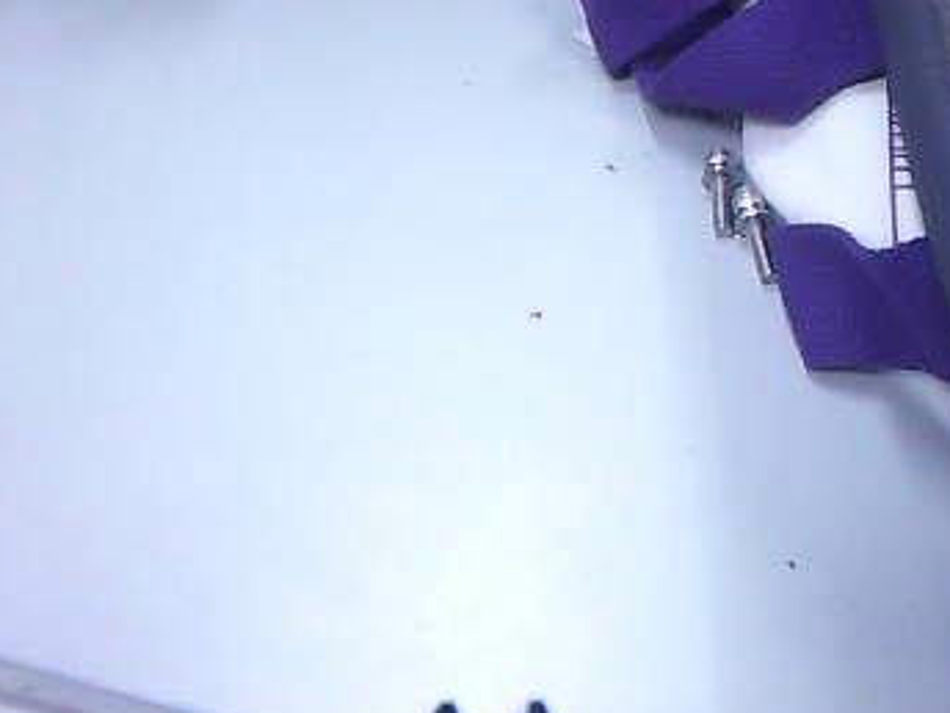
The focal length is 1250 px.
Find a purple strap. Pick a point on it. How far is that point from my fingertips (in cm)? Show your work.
Where the fingertips would meet: pixel (489, 703), depth ≈ 9.6 cm
Purple strap: pixel (796, 45), depth ≈ 30.8 cm
Ahead = object depth - fingertip depth = 30.8 - 9.6 = 21.2 cm
Right of the fingertips ≈ 5.6 cm
Down from the fingertips ≈ -7.9 cm
Straight-line distance = √(ahead² + right² + down²) = √(21.2² + 5.6² + (-7.9)²) = 23.3 cm
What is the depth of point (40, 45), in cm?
39.3
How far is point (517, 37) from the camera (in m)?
0.38
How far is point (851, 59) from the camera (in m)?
0.31
